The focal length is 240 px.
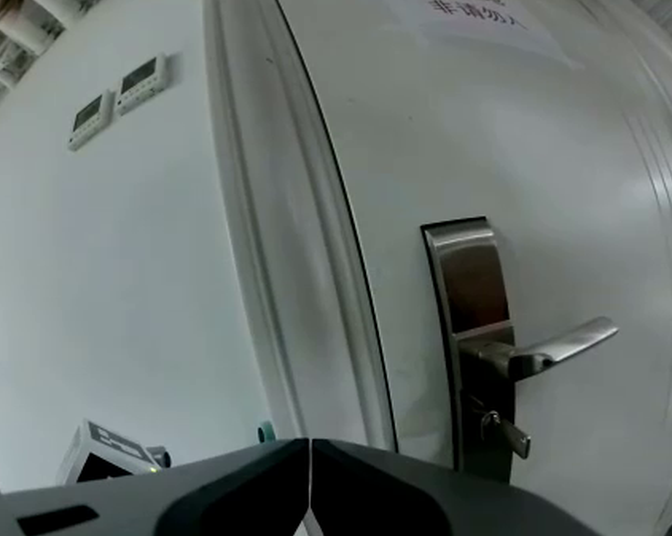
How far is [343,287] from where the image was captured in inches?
8.62

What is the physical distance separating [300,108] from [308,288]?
19.5cm

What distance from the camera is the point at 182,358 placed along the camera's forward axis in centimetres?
21.3

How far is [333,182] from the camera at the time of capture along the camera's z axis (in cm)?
23.4

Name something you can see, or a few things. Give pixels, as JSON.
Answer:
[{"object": "metal lever handle", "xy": [556, 349]}]

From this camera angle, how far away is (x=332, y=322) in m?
0.209

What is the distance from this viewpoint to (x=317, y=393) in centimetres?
19.3

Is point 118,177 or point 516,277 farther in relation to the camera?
point 118,177

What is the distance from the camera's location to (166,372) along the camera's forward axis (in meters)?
0.210

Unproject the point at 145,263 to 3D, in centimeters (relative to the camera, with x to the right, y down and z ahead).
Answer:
(-21.3, -1.3, 22.8)

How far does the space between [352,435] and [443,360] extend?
4.48 inches

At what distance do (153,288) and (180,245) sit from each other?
2.28 inches

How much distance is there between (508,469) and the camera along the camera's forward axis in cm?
18.3

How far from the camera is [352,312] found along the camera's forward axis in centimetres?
21.6

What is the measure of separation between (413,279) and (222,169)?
207 mm

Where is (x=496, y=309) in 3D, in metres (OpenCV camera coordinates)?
(0.154, 0.034, 0.208)

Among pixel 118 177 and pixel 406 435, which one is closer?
pixel 406 435

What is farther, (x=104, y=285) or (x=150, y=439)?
(x=104, y=285)
